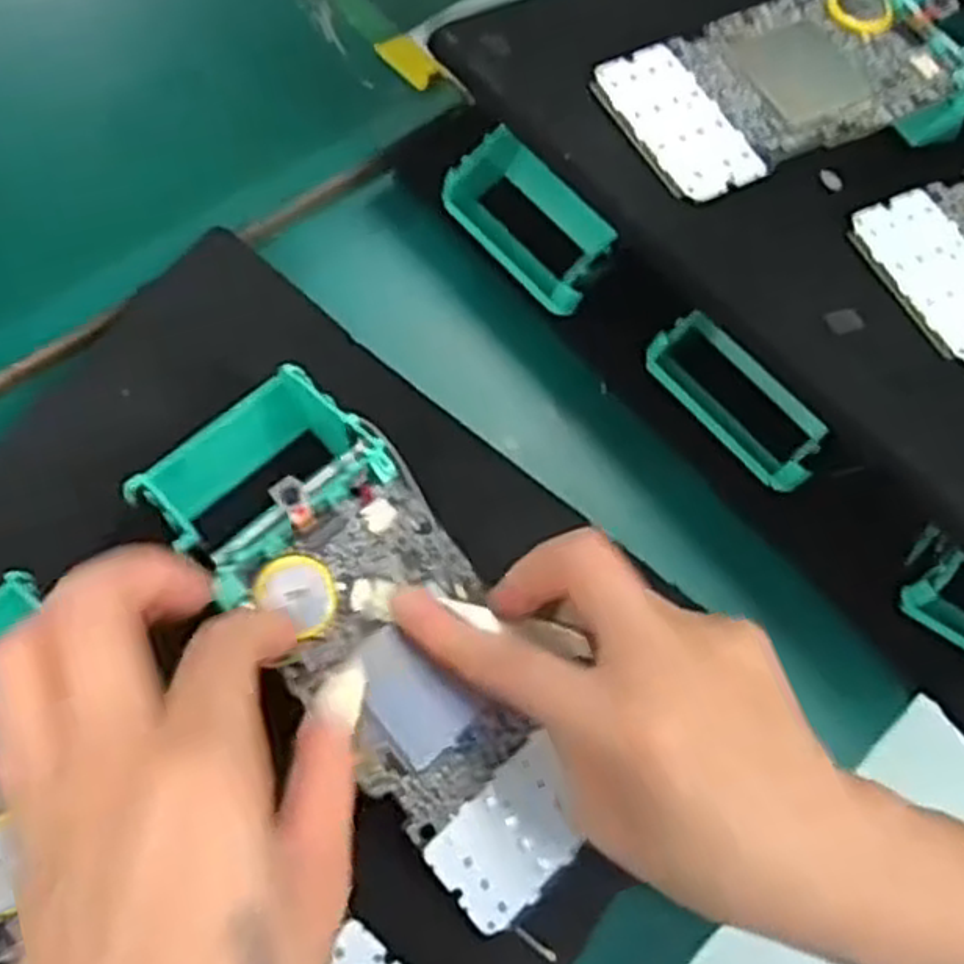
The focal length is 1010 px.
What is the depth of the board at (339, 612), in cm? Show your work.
Edge pixels: (216, 417), (573, 862)
Physical size ≈ 18.1 cm
Apparent size = √((573 - 216)² + (862 - 417)²) = 571 px
Distance = focal length × physical size / apparent size = 1010 × 18.1 / 571 = 32.0 cm
